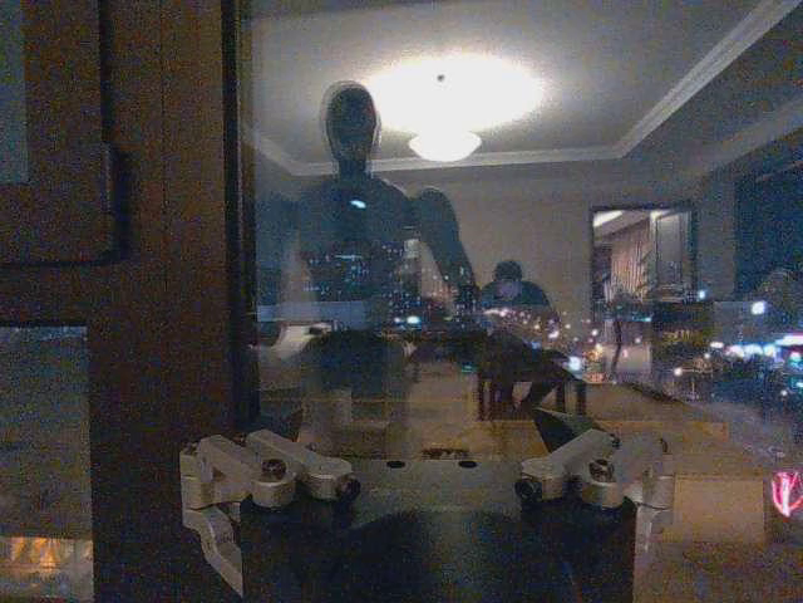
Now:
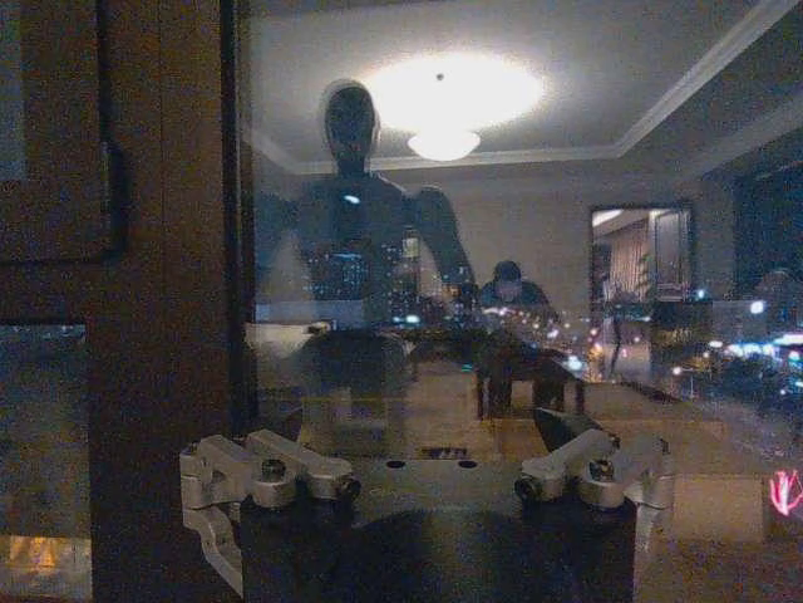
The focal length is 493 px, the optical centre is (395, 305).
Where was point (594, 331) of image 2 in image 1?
[594, 331]
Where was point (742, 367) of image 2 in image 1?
[743, 368]
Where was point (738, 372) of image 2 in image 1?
[739, 373]
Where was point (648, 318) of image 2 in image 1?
[648, 319]
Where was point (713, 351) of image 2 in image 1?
[714, 351]
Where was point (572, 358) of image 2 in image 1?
[573, 359]
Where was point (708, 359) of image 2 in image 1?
[709, 360]
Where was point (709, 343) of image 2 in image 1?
[710, 344]
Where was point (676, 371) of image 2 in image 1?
[677, 372]
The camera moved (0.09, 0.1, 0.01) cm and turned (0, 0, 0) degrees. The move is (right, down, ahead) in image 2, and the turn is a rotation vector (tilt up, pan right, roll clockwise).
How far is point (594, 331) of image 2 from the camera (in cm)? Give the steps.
In image 1: (594, 331)
Lens distortion: small
With the camera's turn undone = (594, 331) rotated by (0, 0, 0) degrees = (594, 331)
Shift in x = 594 - 594 = 0 px, too small to triangulate
Depth by eye ≈ 46.1 cm
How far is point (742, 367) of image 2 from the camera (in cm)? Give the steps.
In image 1: (743, 368)
Lens distortion: small
With the camera's turn undone = (743, 368) rotated by (0, 0, 0) degrees = (743, 368)
Shift in x = 743 - 742 = 1 px, too small to triangulate
Depth by eye ≈ 46.0 cm
